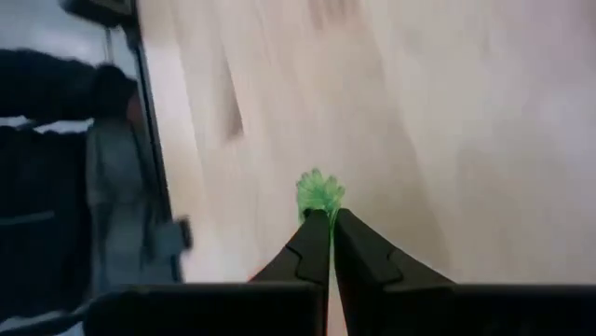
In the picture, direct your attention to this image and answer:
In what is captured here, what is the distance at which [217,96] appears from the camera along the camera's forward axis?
20.7 cm

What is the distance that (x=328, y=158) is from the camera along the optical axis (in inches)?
6.19

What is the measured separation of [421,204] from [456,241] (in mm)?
20

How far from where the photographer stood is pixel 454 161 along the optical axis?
0.123 metres

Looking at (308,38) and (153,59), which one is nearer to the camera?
(308,38)

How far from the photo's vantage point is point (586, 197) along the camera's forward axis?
0.328ft

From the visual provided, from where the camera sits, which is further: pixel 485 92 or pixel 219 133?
pixel 219 133

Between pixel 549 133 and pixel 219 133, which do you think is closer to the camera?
pixel 549 133

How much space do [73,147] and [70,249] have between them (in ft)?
0.561

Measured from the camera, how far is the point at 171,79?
0.778ft

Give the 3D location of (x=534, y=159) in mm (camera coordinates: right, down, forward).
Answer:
(85, -4, 108)

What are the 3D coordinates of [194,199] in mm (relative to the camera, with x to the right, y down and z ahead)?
(-79, 23, 223)

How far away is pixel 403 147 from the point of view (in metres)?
0.135

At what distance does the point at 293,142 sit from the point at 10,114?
519 millimetres

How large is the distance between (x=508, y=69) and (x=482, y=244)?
6.7 centimetres

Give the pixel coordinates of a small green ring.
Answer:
(318, 192)

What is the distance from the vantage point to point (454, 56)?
12.2 cm

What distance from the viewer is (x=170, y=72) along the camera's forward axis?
0.238 metres
